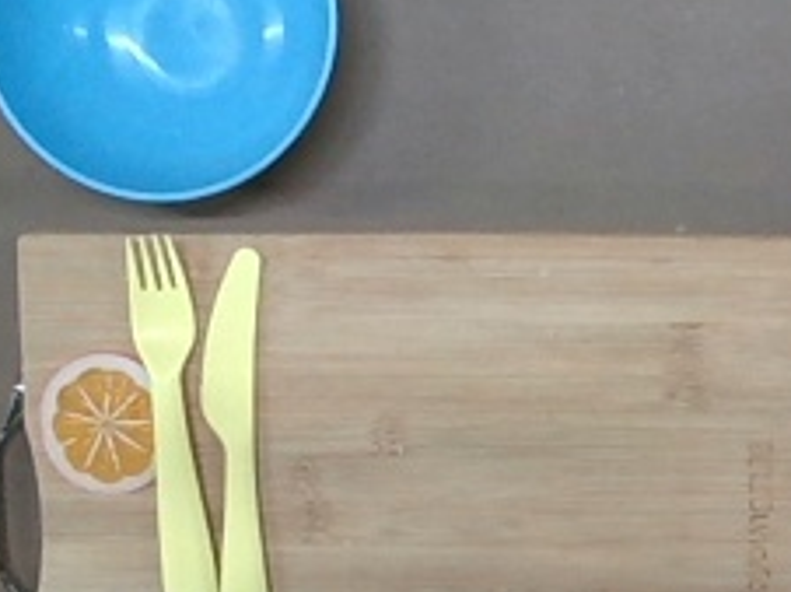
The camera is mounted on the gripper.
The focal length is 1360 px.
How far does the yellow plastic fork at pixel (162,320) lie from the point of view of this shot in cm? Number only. 54.4
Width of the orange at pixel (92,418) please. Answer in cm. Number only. 4.7
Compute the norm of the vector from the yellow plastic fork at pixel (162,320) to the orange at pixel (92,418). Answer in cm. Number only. 5.1
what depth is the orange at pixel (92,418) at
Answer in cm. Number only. 55.1
